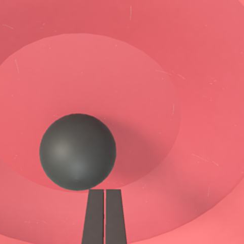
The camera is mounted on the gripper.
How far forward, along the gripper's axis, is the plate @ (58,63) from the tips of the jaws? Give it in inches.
1.9 inches.

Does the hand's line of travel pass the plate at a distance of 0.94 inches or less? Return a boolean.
False

